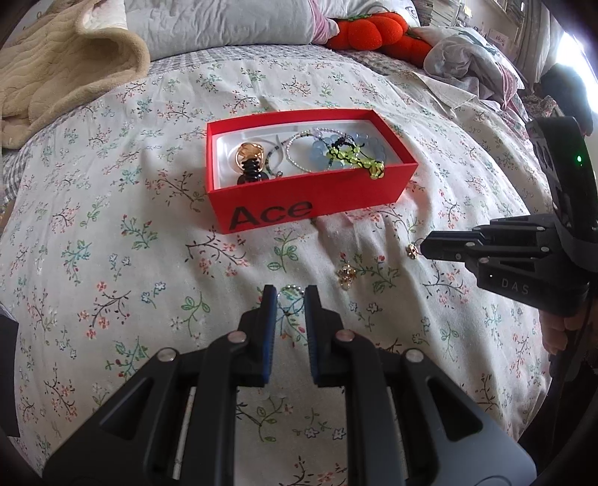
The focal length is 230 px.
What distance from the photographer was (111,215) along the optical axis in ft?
0.612

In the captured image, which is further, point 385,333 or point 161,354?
point 385,333

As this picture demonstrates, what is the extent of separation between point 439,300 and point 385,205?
108 mm

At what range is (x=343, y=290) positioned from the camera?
0.176 m

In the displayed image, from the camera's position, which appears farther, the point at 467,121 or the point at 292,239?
the point at 467,121

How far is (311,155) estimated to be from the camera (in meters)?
0.194

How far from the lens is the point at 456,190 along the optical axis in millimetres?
250

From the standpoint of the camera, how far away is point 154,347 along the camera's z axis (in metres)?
0.131

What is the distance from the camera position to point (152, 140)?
0.265 m

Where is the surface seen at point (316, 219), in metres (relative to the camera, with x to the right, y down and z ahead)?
(0.025, -0.015, 0.211)

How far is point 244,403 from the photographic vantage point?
0.396 ft

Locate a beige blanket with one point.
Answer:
(63,64)

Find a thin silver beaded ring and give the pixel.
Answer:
(293,290)

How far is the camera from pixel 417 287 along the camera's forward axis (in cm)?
16.4

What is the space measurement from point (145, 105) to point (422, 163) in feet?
1.472

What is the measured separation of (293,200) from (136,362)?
0.176 meters

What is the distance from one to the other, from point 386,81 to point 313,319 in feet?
1.843

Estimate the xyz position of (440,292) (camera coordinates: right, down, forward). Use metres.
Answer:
(0.133, 0.051, 0.167)

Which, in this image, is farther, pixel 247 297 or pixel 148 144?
pixel 148 144
